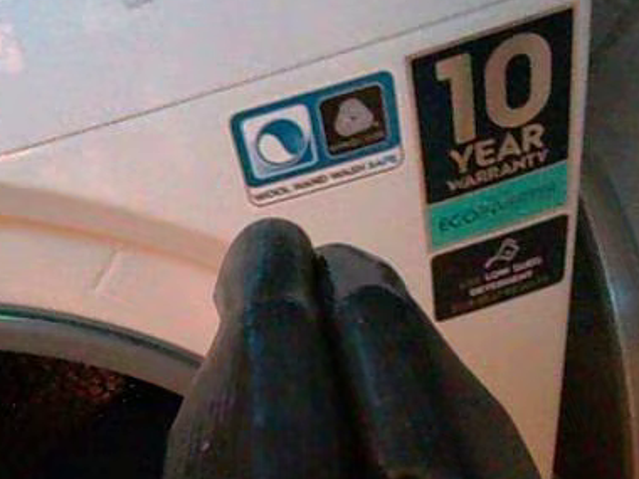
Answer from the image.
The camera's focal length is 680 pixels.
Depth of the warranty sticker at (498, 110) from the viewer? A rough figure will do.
About 22 cm
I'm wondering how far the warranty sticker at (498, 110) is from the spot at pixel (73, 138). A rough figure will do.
About 13 cm
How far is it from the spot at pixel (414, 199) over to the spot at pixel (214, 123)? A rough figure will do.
About 7 cm
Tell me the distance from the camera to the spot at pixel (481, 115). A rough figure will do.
About 22 cm
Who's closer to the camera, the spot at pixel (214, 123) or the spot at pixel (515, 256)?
The spot at pixel (214, 123)
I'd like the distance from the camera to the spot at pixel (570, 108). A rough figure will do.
About 22 cm
